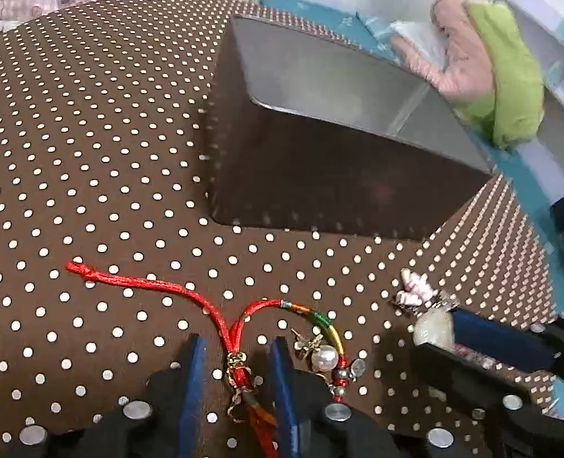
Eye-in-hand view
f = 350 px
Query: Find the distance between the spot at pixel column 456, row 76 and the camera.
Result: 112 centimeters
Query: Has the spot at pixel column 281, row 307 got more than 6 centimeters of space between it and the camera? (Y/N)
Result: Y
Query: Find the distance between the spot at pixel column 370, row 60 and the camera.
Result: 20 centimeters
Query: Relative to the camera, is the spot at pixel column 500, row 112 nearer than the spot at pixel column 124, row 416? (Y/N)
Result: N
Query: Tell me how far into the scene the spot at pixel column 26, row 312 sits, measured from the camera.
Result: 10 centimeters
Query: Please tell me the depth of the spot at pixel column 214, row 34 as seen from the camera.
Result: 29 centimeters
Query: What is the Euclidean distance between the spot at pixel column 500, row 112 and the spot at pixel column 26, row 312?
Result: 149 centimeters
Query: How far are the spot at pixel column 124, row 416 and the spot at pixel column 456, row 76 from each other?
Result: 143 centimeters
